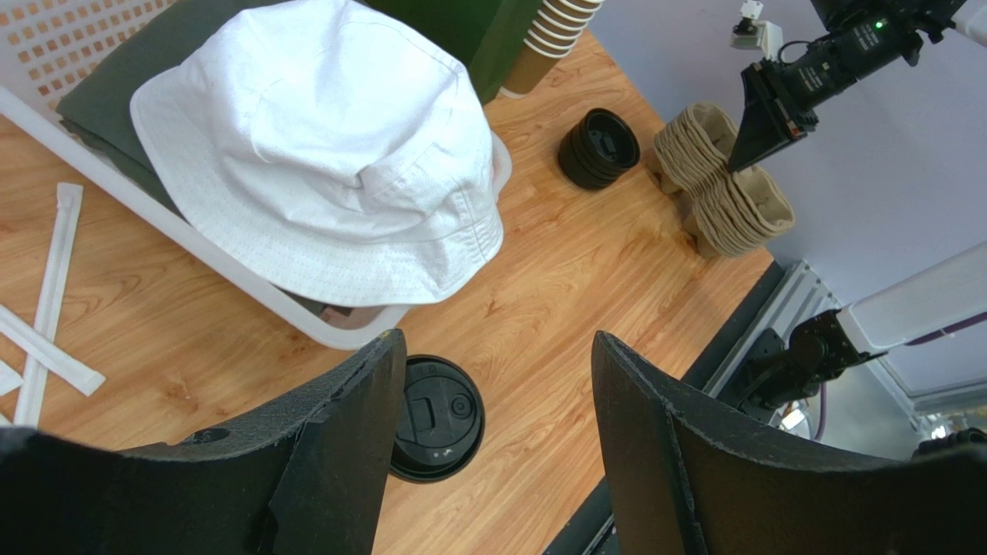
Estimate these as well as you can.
required lateral move for the white basket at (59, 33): left
range to the white basket: 37.2 cm
fingers to the white hat forward along the gripper's pointing direction: 19.2 cm
lateral move to align with the white hat: left 11.8 cm
